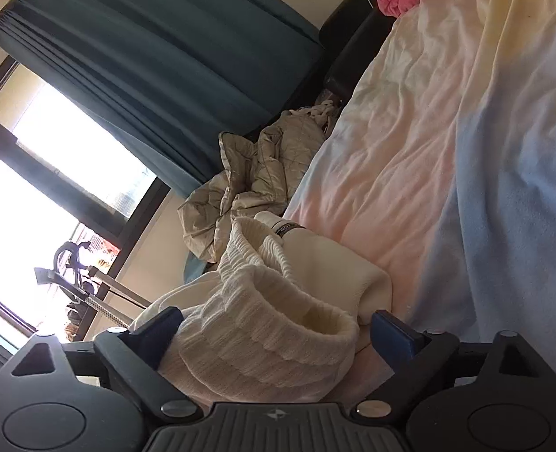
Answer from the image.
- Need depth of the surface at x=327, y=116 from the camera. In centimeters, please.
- About 120.9 cm
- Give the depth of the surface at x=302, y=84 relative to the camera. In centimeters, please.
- About 164.8 cm
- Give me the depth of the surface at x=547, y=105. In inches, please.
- About 6.7 in
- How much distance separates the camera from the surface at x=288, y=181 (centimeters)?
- About 108.1 cm
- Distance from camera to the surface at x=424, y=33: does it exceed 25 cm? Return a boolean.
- True
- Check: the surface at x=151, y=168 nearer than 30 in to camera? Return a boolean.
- False
